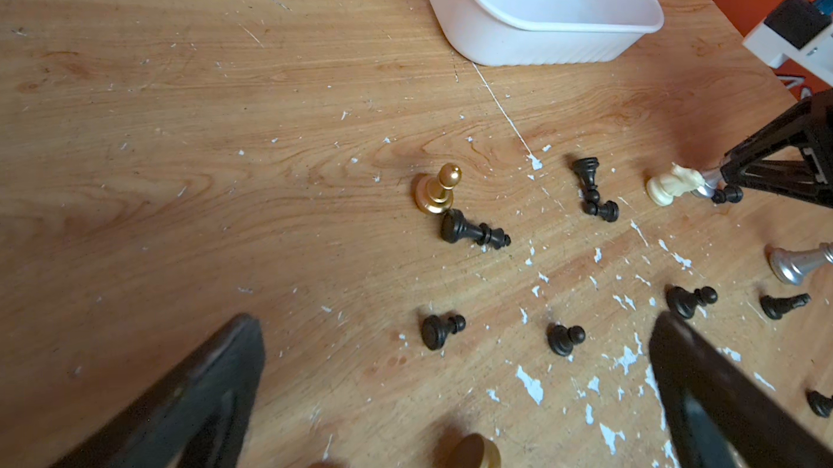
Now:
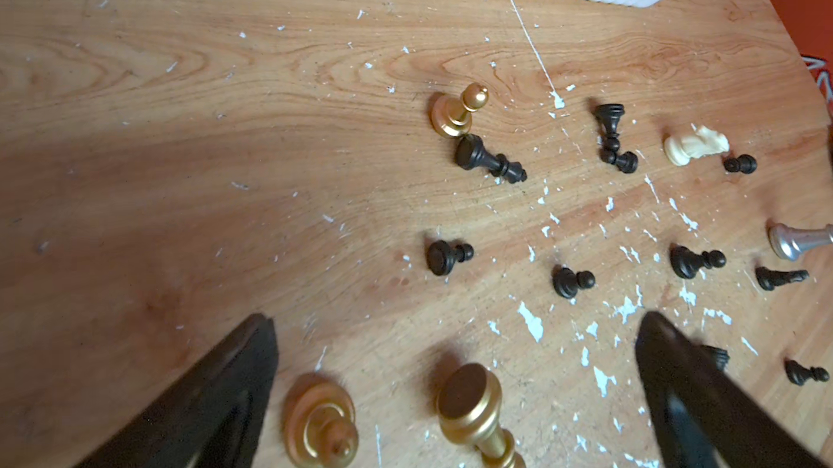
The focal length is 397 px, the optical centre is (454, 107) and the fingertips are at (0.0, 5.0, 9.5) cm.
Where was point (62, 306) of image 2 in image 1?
[93, 424]
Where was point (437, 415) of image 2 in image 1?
out of view
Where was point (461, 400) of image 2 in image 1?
out of view
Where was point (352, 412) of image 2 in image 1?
out of view
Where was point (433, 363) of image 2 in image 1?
[436, 438]
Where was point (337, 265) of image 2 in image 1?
[337, 353]
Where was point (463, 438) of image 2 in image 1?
out of view
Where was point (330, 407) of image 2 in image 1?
out of view
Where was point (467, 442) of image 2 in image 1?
out of view
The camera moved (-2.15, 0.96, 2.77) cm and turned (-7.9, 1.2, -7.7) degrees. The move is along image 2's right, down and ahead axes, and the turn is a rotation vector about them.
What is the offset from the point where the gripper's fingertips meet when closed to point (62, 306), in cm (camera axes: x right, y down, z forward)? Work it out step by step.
Match in image 1: (93, 424)
Lens distortion: small
Without the rotation = (93, 424) rotated by (7.9, -1.2, 7.7) degrees = (76, 302)
Disparity in x = 76 - 62 = 14 px
Pixels from centre = 76 - 454 = -378 px
Depth = (focal length * move right - pixels from centre * move ahead) / disparity = (397 * (-2.15) - (-378) * 2.77) / 14 = (-853.55 - (-1047.06)) / 14 = 193.51 / 14 = 13.8 cm
Right of the camera ~ -13.7 cm
Down from the camera ~ 6.5 cm
Offset = (right, down, depth) - fingertips = (-13.7, 6.5, 13.8) - (0.0, 5.0, 9.5) = (-13.7, 1.5, 4.3) cm
Between the fingers? no
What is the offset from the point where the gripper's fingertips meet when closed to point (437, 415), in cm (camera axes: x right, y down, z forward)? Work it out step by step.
Match in image 1: out of view, so can't triangulate
Estimated depth ~ 16.6 cm
Right of the camera ~ -0.7 cm
Down from the camera ~ 12.1 cm
Offset = (right, down, depth) - fingertips = (-0.7, 12.1, 16.6) - (0.0, 5.0, 9.5) = (-0.7, 7.1, 7.1) cm
Between the fingers? no
